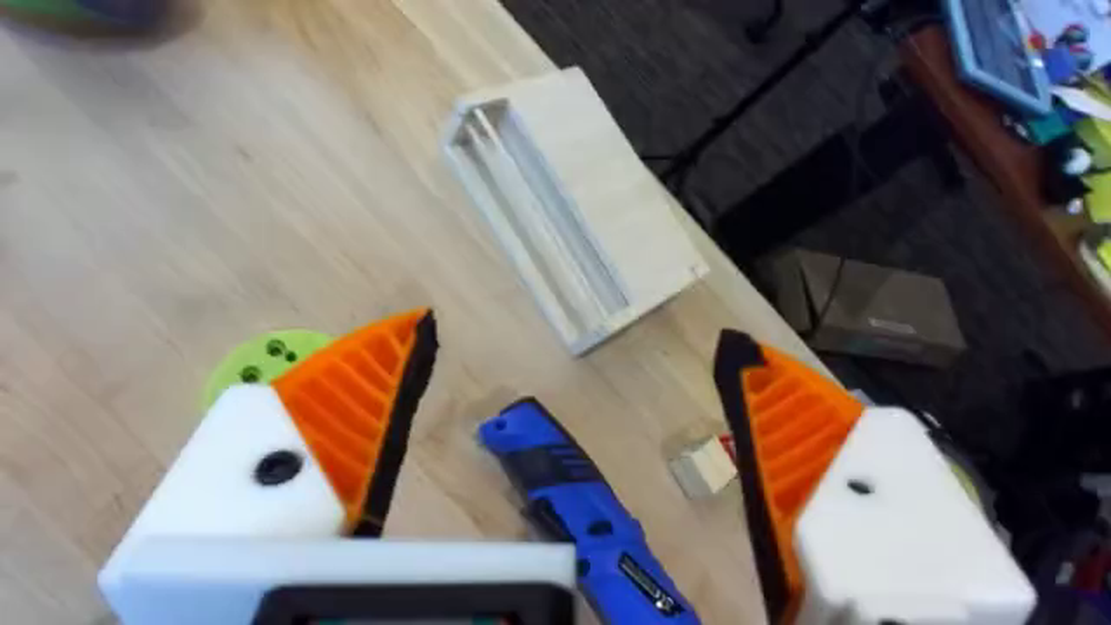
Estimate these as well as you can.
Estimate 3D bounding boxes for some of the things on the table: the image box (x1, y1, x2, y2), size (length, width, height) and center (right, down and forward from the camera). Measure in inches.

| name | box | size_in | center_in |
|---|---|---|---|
| small wooden block | [668, 438, 738, 498] | [1.3, 1.1, 1.3] | [3.9, 4.3, 17.5] |
| small wooden block | [443, 68, 708, 356] | [7.3, 4.3, 2.1] | [0.5, -3.0, 18.2] |

